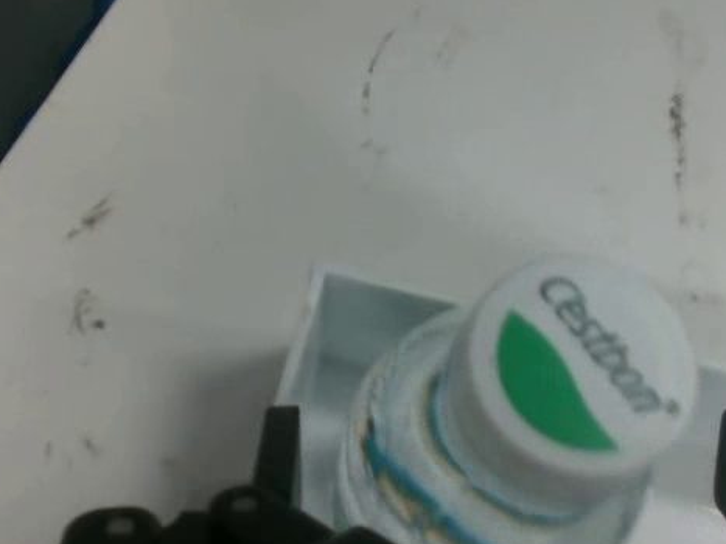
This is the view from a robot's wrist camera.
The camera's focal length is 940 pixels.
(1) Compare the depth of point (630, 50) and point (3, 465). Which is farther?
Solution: point (630, 50)
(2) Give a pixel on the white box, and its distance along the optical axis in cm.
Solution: (335, 342), 31.7 cm
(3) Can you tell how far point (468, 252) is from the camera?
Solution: 36.4 cm
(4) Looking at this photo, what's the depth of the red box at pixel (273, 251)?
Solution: not in this picture
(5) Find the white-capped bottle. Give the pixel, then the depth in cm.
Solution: (537, 421), 14.5 cm
